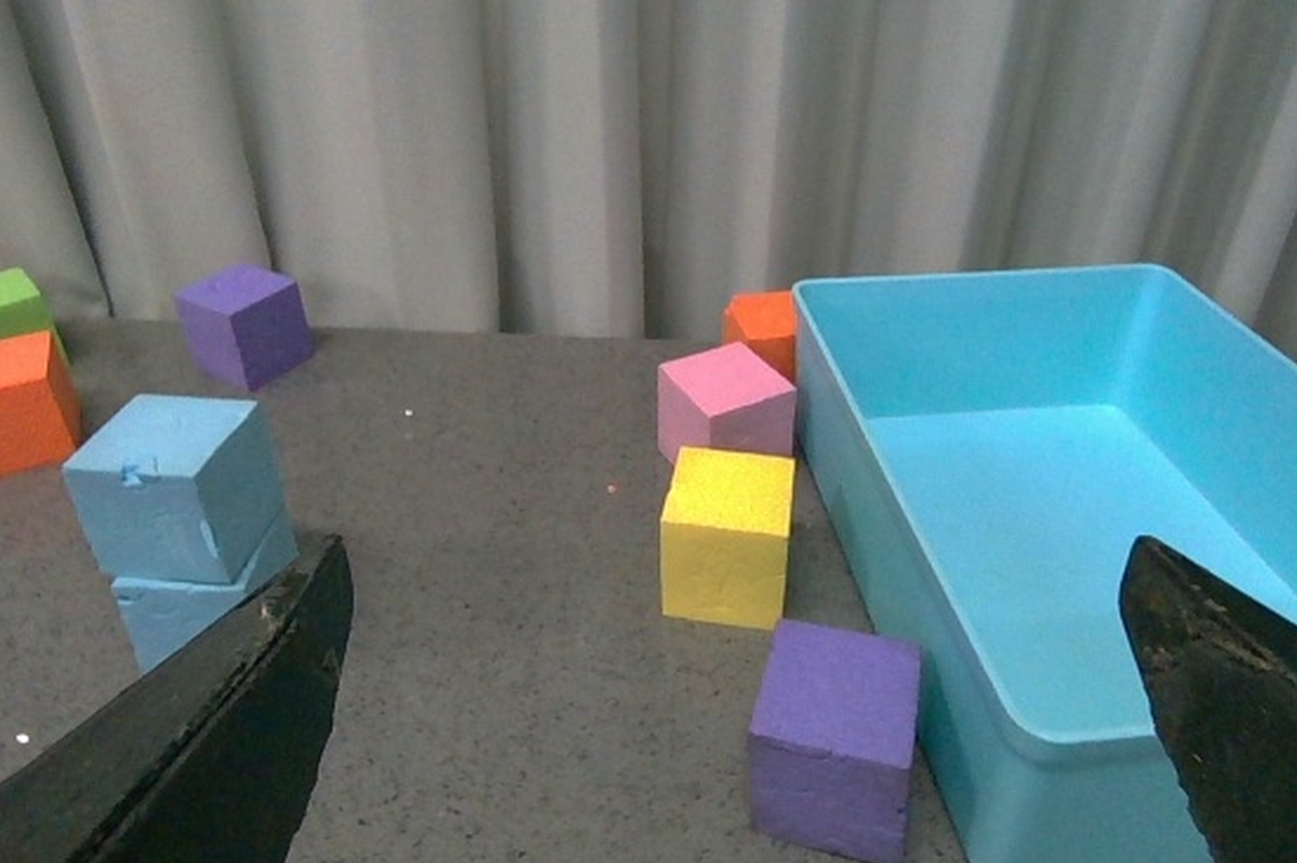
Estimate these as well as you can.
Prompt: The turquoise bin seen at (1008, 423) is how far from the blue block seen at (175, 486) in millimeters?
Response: 480 mm

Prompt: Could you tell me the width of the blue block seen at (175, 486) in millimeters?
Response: 87 mm

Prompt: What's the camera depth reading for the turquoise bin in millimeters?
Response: 602 mm

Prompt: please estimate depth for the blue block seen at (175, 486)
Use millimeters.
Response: 372 mm

